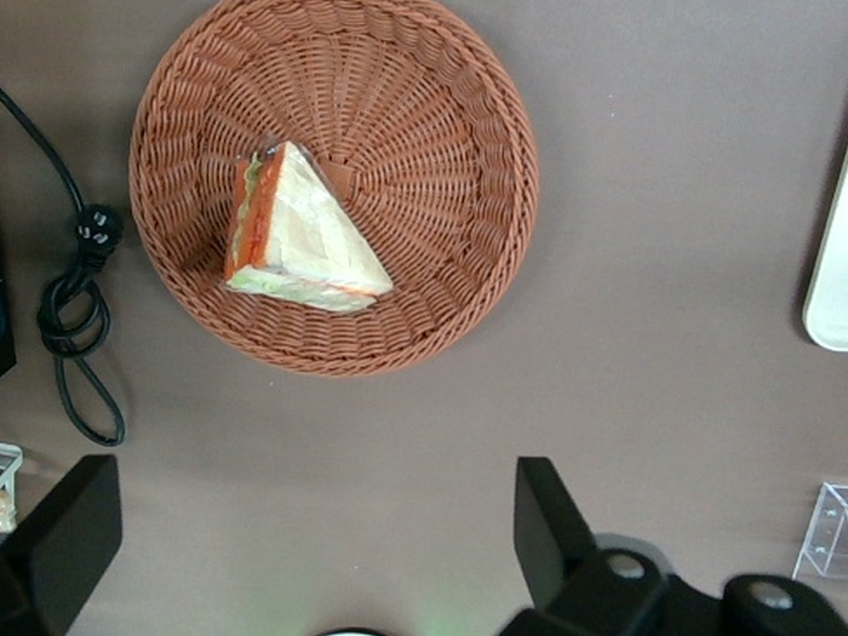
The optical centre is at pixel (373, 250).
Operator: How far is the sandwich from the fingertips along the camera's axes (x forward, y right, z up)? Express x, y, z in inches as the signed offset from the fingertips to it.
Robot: 10.7, -1.5, 2.1
